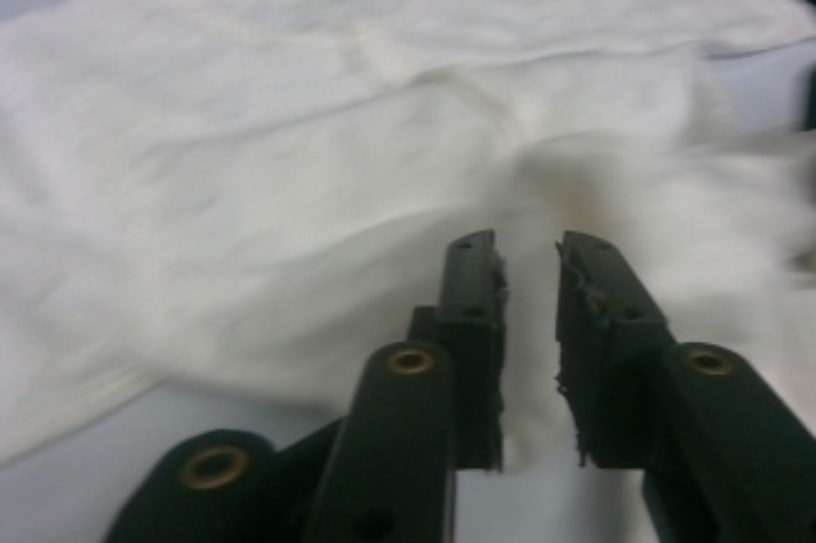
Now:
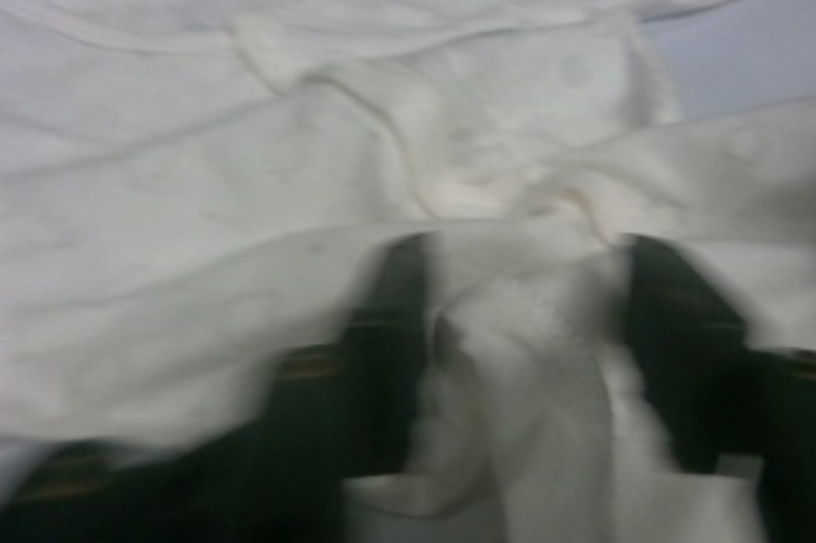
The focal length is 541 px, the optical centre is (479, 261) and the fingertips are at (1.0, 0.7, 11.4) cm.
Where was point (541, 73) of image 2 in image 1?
[621, 94]
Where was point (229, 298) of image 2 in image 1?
[357, 267]
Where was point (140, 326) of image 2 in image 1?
[277, 287]
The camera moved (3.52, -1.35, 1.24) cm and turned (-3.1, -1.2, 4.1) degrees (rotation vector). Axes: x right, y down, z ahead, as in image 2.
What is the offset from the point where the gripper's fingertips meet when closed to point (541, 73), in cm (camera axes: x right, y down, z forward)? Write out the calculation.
In image 1: (621, 94)
Lens distortion: small
Corrected for the turn = (621, 94) rotated by (3.1, 1.2, -4.1) degrees = (622, 50)
Parallax in x = 622 - 541 = 81 px
Pixels from centre = 622 - 479 = 143 px
Depth = (focal length · move right - pixels from centre · move ahead) / parallax = (541 · 3.52 - 143 · 1.24) / 81 = (1904.32 - 177.32) / 81 = 1727 / 81 = 21.3 cm
Right of the camera = (x - centre x) · depth / focal length = (541 - 479) · 21.3 / 541 = 2.4 cm
Down from the camera = (y - centre y) · depth / focal length = (73 - 261) · 21.3 / 541 = -7.4 cm
Offset = (right, down, depth) - fingertips = (2.4, -7.4, 21.3) - (1.0, 0.7, 11.4) = (1.4, -8.1, 9.9) cm
Would the fingertips close on that exact spot? no
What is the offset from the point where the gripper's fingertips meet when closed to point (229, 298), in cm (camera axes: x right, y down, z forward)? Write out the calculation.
In image 1: (357, 267)
Lens distortion: small
Corrected for the turn = (357, 267) rotated by (3.1, 1.2, -4.1) degrees = (368, 246)
Parallax in x = 368 - 229 = 139 px
Pixels from centre = 368 - 479 = -111 px
Depth = (focal length · move right - pixels from centre · move ahead) / parallax = (541 · 3.52 - (-111) · 1.24) / 139 = (1904.32 - (-137.64)) / 139 = 2041.96 / 139 = 14.7 cm
Right of the camera = (x - centre x) · depth / focal length = (229 - 479) · 14.7 / 541 = -6.8 cm
Down from the camera = (y - centre y) · depth / focal length = (298 - 261) · 14.7 / 541 = 1.0 cm
Offset = (right, down, depth) - fingertips = (-6.8, 1.0, 14.7) - (1.0, 0.7, 11.4) = (-7.8, 0.3, 3.3) cm
Would the fingertips close on that exact spot? no
